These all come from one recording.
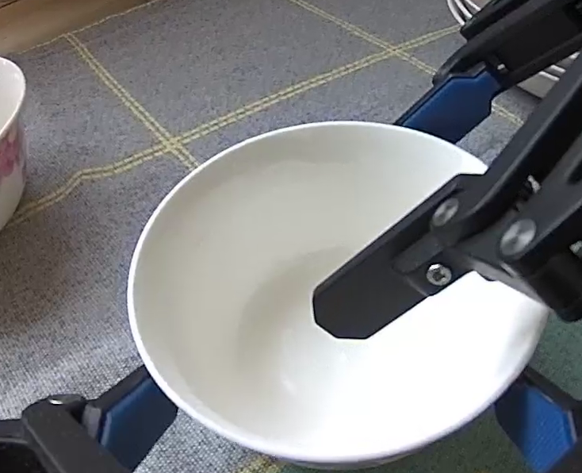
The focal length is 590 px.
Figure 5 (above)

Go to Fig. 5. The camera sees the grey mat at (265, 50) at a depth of 0.344 m.
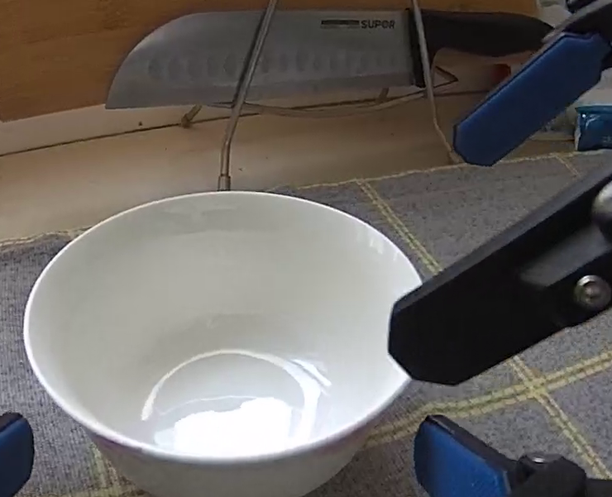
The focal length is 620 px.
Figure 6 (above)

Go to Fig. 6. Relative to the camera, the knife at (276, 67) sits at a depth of 0.319 m.
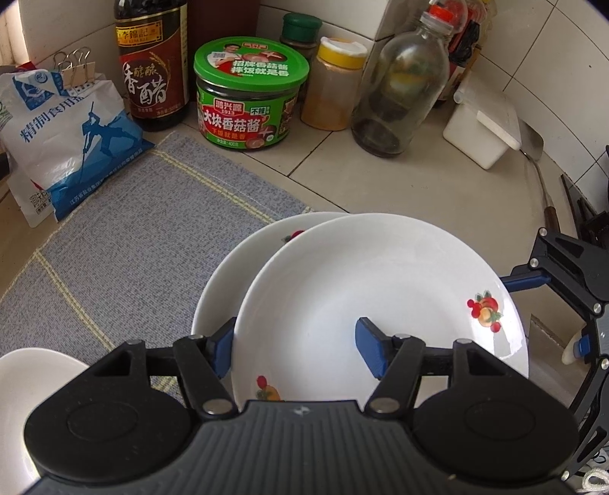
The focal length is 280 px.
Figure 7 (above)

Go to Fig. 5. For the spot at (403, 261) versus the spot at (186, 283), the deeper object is the spot at (186, 283).
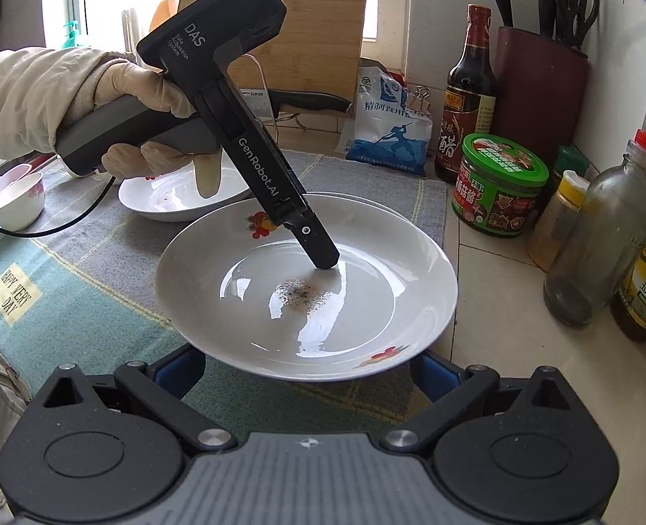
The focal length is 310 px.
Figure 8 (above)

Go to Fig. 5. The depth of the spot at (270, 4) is 0.393 m.
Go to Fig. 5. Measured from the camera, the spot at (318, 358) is 0.169 m away.
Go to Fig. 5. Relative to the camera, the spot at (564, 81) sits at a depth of 0.104 m.
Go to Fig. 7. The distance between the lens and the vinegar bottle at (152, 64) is 0.179 m.
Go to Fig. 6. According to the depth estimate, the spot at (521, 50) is 0.377 m from the camera.
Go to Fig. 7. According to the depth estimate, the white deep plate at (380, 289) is 0.173 m from the camera.
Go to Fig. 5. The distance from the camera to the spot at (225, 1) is 0.398 m.
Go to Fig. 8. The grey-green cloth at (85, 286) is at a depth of 0.236 m.
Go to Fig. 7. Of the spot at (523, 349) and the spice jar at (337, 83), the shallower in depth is the spot at (523, 349).
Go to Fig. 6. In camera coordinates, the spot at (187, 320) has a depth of 0.209 m.
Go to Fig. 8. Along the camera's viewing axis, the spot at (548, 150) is 0.314 m out.
